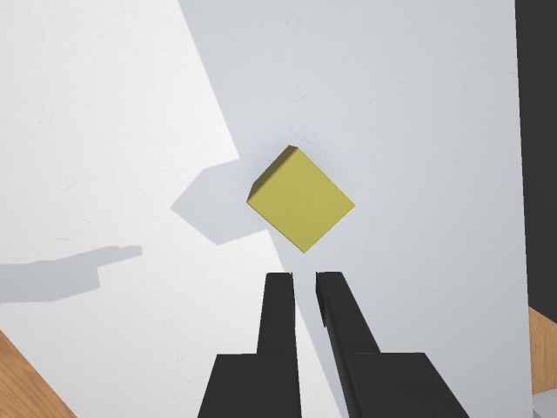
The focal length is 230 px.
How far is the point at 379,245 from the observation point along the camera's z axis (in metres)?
0.289

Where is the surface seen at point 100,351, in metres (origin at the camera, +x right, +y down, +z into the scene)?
(-0.242, 0.194, 0.318)

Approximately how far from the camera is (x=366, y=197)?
27.1 cm

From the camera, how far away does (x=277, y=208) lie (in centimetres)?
18.3

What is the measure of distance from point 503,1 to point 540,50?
0.343 m

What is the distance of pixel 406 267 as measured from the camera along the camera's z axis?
0.300 meters

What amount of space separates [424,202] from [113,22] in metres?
0.367

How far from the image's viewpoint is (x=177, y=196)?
10.33 inches

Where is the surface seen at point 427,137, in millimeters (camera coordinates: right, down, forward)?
(163, -78, 255)

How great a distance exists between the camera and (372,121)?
0.248 m

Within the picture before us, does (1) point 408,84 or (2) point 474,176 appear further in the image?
(2) point 474,176

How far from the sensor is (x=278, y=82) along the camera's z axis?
0.234 metres

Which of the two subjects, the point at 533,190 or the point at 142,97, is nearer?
the point at 142,97

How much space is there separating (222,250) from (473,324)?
1.193ft

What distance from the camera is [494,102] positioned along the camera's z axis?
24.7 cm

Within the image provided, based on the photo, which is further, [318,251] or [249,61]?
[318,251]

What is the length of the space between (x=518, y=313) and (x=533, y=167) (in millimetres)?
362
